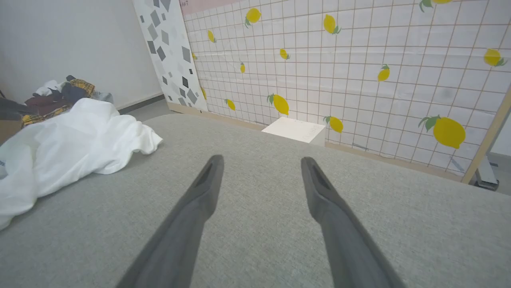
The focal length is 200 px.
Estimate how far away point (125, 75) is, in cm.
166.1
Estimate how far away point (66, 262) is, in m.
0.18
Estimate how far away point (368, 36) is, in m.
0.58
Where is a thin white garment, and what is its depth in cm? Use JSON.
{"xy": [86, 141], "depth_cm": 29.2}
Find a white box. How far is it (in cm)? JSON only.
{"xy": [307, 132], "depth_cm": 77.6}
